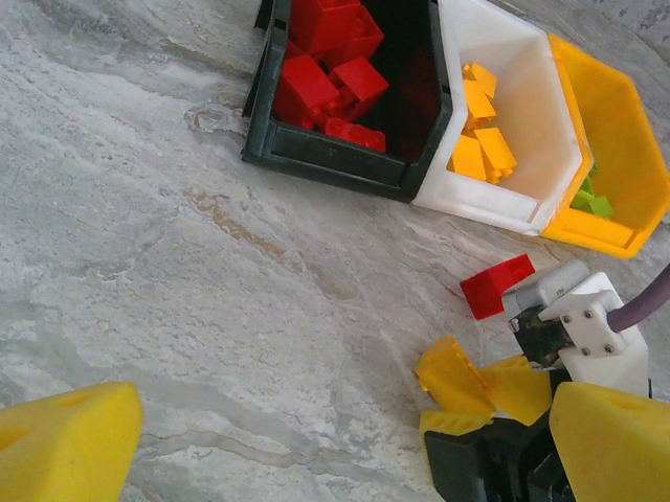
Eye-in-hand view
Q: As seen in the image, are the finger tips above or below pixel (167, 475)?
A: Above.
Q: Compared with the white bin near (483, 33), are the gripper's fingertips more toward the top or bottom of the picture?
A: Bottom.
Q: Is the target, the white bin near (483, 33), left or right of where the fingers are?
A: Right.
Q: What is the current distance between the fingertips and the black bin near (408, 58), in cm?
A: About 28.7 cm.
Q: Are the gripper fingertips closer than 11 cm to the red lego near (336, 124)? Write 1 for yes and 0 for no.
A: 0
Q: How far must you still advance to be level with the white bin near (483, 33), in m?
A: About 0.333 m.
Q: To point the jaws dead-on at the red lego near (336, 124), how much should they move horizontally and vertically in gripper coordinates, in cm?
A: Left by 0.6 cm, up by 2.8 cm.
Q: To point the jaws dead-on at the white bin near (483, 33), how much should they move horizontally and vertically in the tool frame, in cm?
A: Right by 11.9 cm, up by 9.0 cm.
